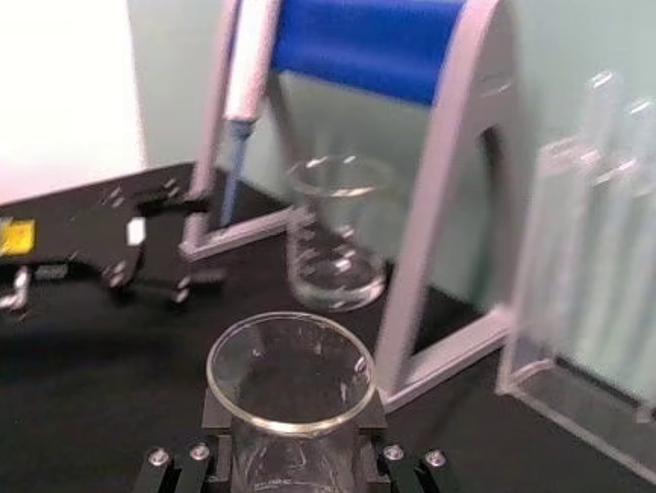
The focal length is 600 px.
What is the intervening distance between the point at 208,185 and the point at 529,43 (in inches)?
12.39

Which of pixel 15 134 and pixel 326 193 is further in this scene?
pixel 15 134

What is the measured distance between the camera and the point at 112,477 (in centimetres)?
36.8

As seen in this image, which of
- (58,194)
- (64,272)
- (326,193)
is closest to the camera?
(64,272)

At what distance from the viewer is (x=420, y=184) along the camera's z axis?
1.284ft

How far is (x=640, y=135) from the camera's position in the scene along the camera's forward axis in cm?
34.7

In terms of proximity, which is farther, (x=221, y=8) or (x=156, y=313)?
(x=221, y=8)

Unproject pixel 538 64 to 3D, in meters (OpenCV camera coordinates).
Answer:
(0.150, -0.131, 0.438)

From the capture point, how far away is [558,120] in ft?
1.446

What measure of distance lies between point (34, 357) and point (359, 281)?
283 mm

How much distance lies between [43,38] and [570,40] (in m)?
0.807

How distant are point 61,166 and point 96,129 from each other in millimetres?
89

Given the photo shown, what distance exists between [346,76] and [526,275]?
0.190 meters

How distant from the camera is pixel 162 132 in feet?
3.257

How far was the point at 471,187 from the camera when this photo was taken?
1.702 ft

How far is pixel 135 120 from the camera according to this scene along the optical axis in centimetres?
105.6

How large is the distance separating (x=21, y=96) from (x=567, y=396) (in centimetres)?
88.4

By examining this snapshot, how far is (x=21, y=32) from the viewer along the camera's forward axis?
87.3 cm

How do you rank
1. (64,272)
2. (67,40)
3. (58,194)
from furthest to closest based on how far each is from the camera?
(67,40) > (58,194) > (64,272)

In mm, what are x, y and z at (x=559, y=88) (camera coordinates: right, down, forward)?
(162, -111, 432)

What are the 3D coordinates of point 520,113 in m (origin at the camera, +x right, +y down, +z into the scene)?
(0.126, -0.089, 0.405)

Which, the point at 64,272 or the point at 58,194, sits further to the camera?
the point at 58,194

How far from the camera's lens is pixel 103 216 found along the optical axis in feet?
1.283
